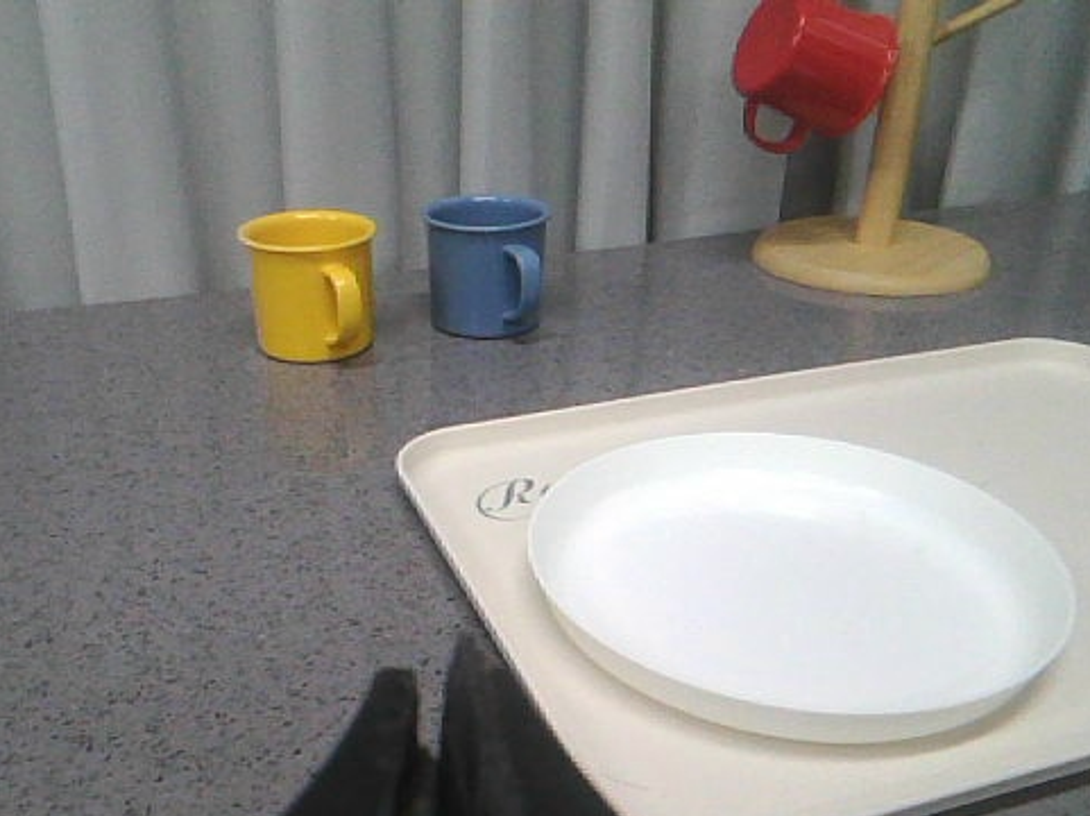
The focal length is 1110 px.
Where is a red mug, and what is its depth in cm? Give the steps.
Pixel: (814, 57)
Endpoints: (735, 77), (889, 77)
Span in the image = 889 - 735 = 154 px
Actual span: about 8.9 cm
Distance = focal length * actual span / span in the image = 1110 * 8.9 / 154 = 64.1 cm
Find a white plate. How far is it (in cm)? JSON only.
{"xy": [794, 588], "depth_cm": 40.7}
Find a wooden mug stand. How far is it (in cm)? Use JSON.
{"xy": [880, 250], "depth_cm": 74.7}
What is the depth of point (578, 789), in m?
0.092
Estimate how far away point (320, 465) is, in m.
0.511
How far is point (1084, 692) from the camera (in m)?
0.355
